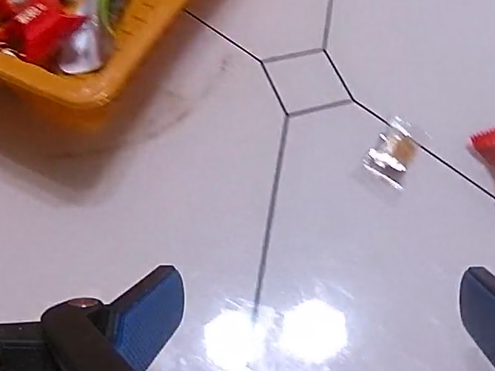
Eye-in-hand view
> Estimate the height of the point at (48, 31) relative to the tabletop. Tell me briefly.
It's 36 millimetres up.
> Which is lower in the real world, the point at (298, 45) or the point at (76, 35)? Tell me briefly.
It's the point at (298, 45).
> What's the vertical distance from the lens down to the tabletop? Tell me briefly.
It's 261 millimetres up.
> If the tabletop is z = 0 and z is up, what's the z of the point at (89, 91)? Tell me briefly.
Its height is 71 millimetres.
